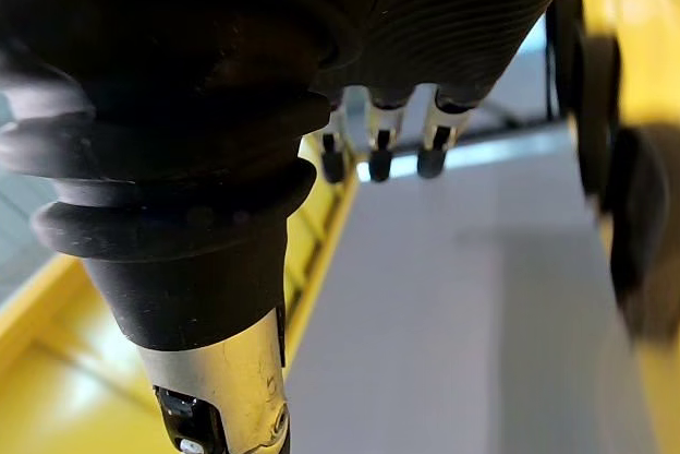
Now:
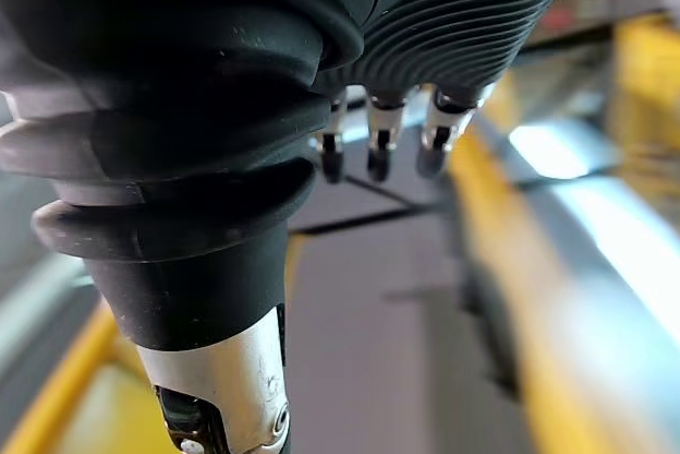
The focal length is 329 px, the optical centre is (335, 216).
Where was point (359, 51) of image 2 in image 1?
on the gripper
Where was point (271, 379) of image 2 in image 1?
on the gripper
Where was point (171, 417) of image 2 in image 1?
on the gripper
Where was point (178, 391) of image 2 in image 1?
on the gripper
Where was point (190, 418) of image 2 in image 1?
on the gripper
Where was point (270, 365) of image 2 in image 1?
on the gripper
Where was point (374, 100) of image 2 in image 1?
on the gripper
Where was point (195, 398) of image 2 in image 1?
on the gripper
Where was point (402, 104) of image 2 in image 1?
on the gripper
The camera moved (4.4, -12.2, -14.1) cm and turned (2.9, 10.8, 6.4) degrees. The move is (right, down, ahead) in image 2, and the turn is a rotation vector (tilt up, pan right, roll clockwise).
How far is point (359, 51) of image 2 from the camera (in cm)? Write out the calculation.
In image 1: it moves with the camera, so can't triangulate
Depth ~ 6.8 cm
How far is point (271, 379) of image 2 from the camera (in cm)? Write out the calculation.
In image 1: it moves with the camera, so can't triangulate
Depth ~ 8.0 cm
